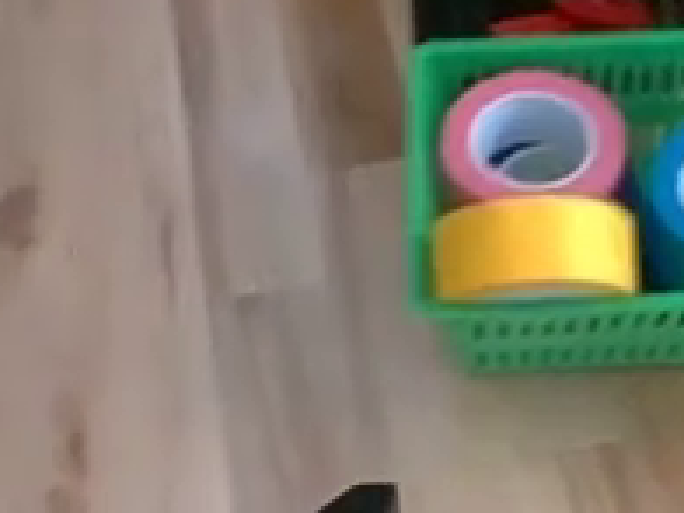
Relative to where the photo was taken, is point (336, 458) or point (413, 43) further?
point (413, 43)

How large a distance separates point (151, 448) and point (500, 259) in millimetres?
139

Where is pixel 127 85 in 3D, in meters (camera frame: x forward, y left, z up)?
(0.479, 0.084, 0.068)

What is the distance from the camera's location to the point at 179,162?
1.480 feet

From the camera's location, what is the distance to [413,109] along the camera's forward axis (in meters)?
0.376

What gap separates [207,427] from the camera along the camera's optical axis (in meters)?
0.380

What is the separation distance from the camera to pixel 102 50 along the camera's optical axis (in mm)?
493

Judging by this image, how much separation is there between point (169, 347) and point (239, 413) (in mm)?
38

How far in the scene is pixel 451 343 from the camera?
387mm

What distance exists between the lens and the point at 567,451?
0.357 meters

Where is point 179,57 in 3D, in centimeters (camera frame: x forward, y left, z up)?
(48.5, 6.4, 8.1)

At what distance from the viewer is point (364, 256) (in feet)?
1.356

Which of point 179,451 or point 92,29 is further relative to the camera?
point 92,29

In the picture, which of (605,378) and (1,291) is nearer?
(605,378)

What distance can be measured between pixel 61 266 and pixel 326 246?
0.096 m

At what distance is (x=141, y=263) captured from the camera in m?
0.425

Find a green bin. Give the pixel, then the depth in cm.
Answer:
(657, 333), 34.5 cm

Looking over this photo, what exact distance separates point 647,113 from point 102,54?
0.227 meters
